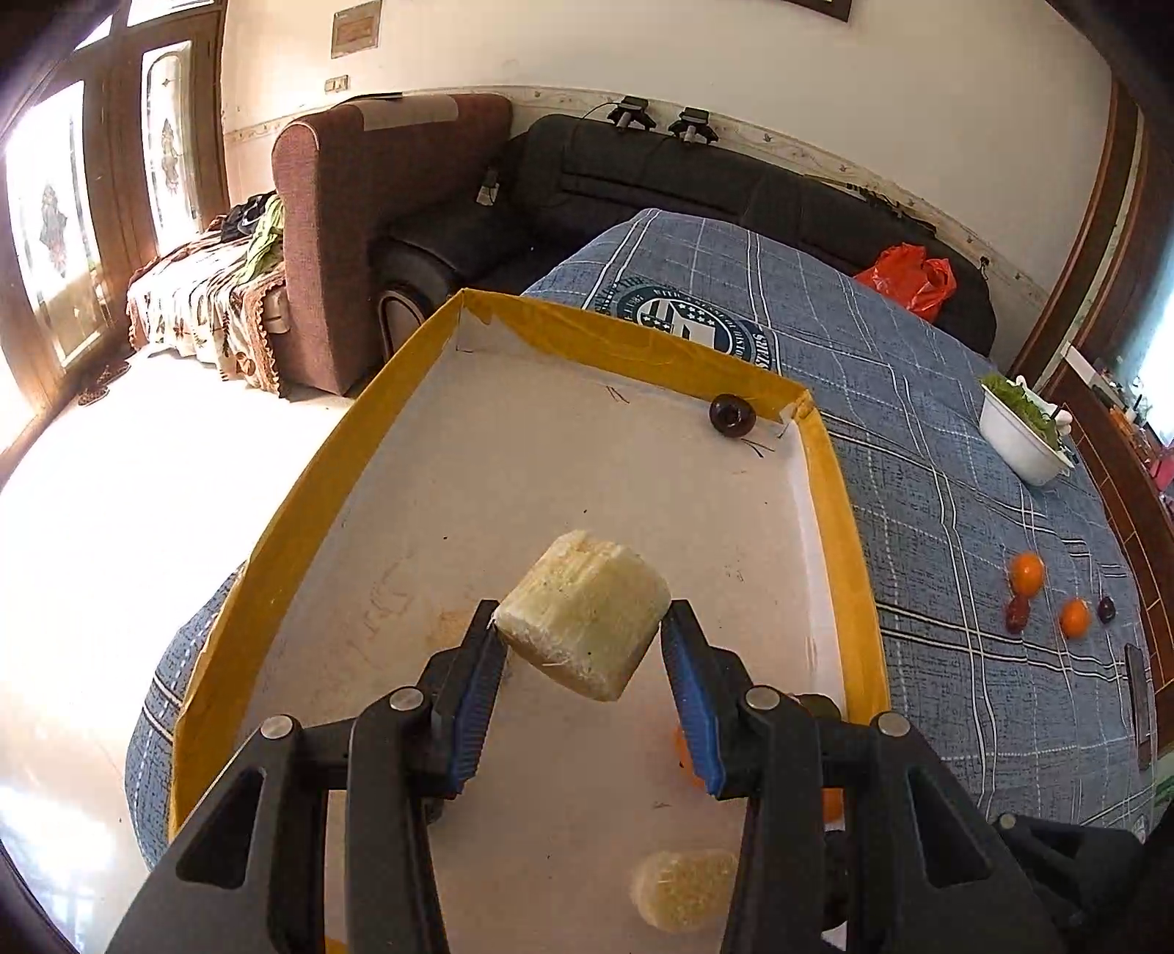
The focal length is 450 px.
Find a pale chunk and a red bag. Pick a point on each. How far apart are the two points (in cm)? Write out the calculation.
Pale chunk: pixel (580, 617), depth ≈ 9.1 cm
Red bag: pixel (919, 282), depth ≈ 80.2 cm
Difference across the image ≈ 99.7 cm
Depth difference = 80.2 − 9.1 = 71.1 cm
Total distance = √(difference across the image² + depth difference²) = √(99.7² + 71.1²) = 122.5 cm
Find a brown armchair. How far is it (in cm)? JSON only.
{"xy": [352, 166], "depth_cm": 80.6}
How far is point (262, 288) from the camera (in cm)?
103.1
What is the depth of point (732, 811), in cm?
13.1
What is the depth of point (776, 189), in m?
1.123
